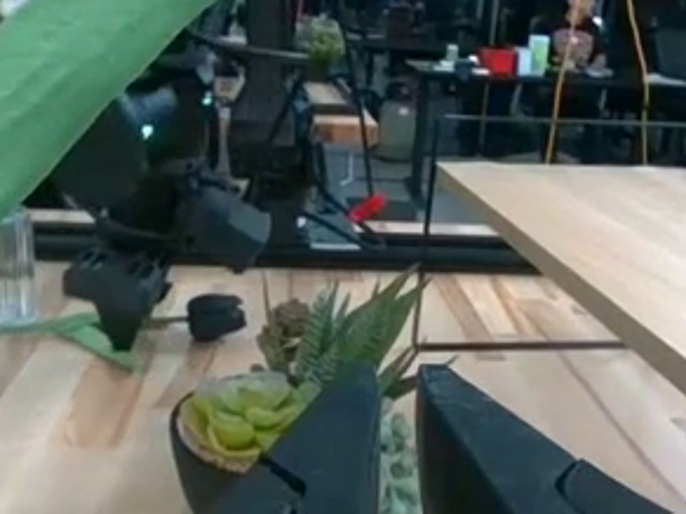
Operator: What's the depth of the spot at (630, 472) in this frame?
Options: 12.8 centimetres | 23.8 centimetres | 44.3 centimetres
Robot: 44.3 centimetres
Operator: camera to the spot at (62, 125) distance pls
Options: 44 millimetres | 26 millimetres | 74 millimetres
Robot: 74 millimetres
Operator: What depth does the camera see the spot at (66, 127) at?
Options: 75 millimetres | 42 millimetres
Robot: 75 millimetres
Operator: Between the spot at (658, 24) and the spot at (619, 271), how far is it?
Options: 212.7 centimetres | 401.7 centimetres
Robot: 401.7 centimetres
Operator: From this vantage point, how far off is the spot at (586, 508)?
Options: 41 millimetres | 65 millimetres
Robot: 65 millimetres
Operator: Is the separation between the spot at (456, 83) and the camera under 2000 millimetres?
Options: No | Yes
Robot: No
